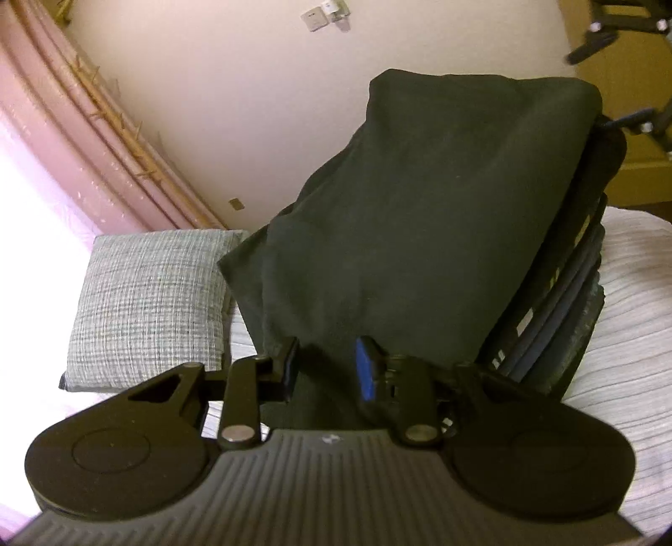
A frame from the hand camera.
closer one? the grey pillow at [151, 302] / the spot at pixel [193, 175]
the grey pillow at [151, 302]
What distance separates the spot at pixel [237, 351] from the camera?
53.2 centimetres
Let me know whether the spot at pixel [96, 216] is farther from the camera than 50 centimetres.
yes
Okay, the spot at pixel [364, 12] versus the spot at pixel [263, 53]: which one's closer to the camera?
the spot at pixel [364, 12]
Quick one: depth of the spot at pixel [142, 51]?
113.8 centimetres
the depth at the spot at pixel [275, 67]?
120.0 centimetres
